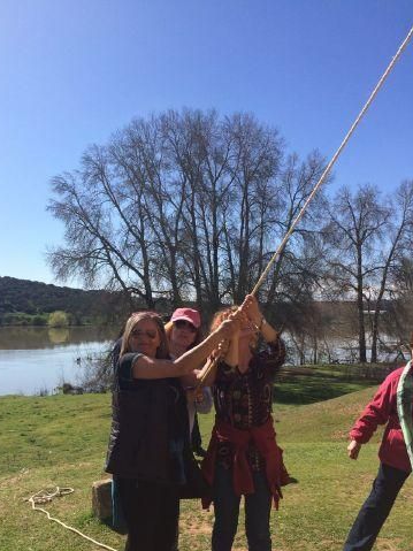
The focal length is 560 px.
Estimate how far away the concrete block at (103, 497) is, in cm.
521.9
